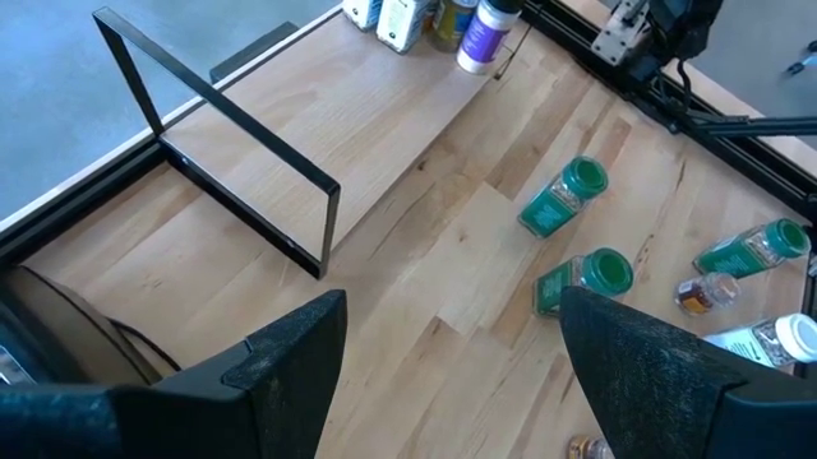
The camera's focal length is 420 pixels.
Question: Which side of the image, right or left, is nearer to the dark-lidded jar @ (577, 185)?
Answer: right

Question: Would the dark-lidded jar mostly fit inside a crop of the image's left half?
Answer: no

